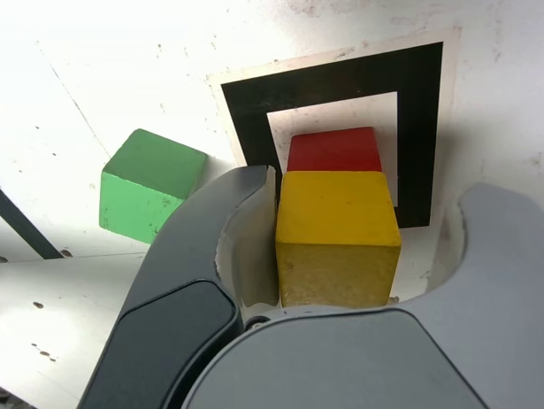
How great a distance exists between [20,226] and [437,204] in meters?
0.28

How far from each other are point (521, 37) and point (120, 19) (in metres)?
0.17

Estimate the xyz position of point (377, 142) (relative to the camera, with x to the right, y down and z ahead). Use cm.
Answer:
(5.3, -3.2, 17.4)

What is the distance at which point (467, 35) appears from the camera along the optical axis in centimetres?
13.8

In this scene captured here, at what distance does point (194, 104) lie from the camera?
171 millimetres

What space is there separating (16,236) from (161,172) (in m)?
0.17

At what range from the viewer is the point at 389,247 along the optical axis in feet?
0.36

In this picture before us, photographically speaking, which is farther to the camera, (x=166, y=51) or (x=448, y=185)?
(x=448, y=185)

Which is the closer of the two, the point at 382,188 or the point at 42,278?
the point at 382,188

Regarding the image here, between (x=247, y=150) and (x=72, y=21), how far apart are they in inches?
3.87

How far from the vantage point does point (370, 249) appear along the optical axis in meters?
0.11

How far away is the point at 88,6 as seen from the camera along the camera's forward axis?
146mm

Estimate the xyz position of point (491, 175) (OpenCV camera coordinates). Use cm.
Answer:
(11.5, -1.5, 18.0)

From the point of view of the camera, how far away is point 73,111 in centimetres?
18.1

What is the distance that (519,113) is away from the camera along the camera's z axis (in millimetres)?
157

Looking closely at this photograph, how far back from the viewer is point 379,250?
0.11 metres

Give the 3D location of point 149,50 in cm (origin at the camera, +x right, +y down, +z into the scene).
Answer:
(-5.6, -7.0, 15.5)

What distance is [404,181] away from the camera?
0.617 ft

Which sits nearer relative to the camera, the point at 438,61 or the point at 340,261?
the point at 340,261

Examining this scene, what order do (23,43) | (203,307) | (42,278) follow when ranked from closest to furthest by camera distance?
1. (203,307)
2. (23,43)
3. (42,278)

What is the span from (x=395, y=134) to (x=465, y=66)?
1.59 inches

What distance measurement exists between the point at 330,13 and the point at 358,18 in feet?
0.04

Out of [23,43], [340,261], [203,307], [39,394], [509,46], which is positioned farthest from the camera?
[39,394]
